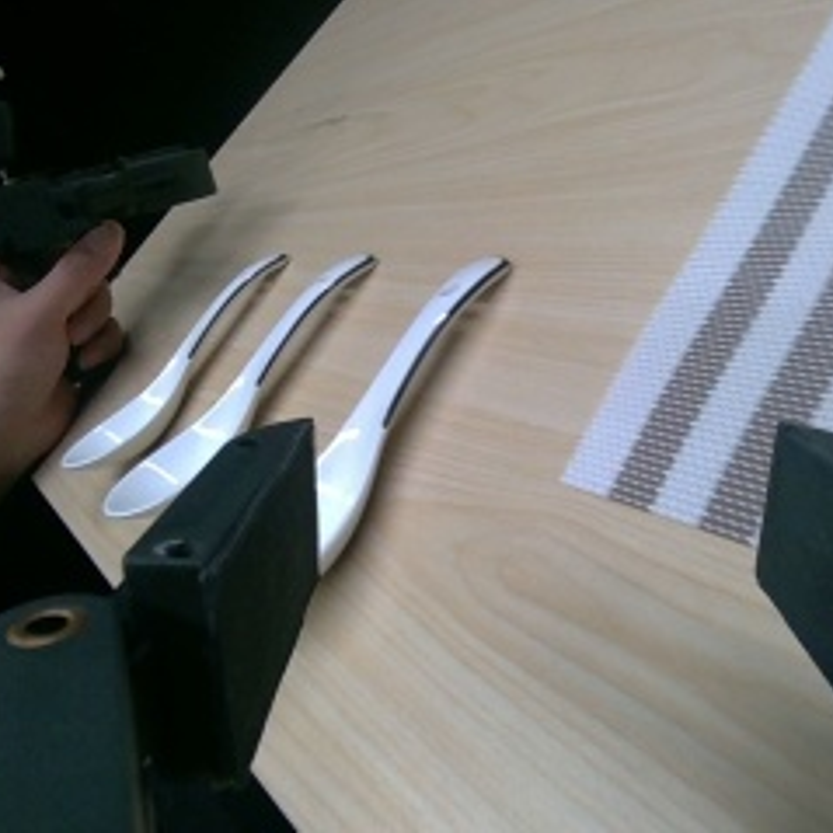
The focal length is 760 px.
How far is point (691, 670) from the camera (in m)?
0.129
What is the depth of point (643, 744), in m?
0.127
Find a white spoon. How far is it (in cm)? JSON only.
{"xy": [155, 479], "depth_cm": 26.4}
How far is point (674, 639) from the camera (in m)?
0.134
